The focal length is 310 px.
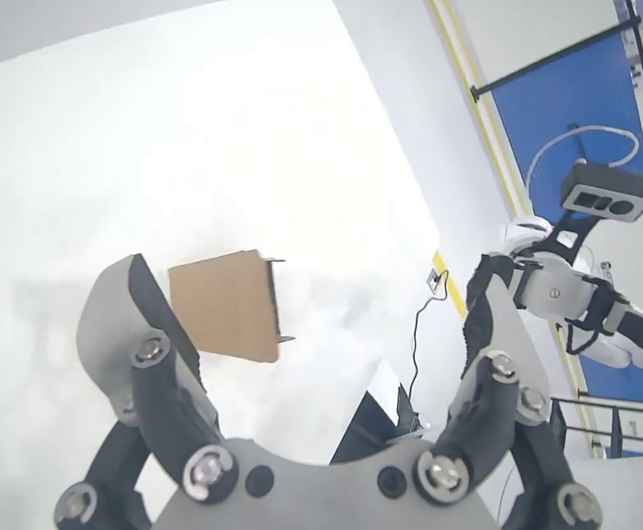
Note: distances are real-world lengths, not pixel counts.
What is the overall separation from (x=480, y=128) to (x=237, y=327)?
3.189m

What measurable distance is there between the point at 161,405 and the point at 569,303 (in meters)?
0.335

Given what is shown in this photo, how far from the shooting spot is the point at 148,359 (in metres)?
0.072

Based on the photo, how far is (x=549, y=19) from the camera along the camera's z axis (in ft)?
6.665

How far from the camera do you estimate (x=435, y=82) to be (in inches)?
87.72

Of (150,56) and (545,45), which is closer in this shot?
(150,56)

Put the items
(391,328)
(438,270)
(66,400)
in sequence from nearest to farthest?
1. (66,400)
2. (391,328)
3. (438,270)

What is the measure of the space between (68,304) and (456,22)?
10.542ft

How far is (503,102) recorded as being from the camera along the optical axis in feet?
8.378

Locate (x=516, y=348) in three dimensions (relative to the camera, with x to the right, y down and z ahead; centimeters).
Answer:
(6.1, 2.6, 9.3)

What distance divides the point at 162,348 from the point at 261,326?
0.139m

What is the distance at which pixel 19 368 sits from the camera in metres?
0.240

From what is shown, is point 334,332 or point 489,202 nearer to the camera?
point 334,332

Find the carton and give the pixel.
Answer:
(226, 310)

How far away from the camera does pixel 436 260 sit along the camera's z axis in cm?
190.0

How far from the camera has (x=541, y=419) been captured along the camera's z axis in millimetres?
78

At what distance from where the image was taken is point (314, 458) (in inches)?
17.38

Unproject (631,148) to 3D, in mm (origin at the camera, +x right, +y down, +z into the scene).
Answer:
(2431, -919, 2209)
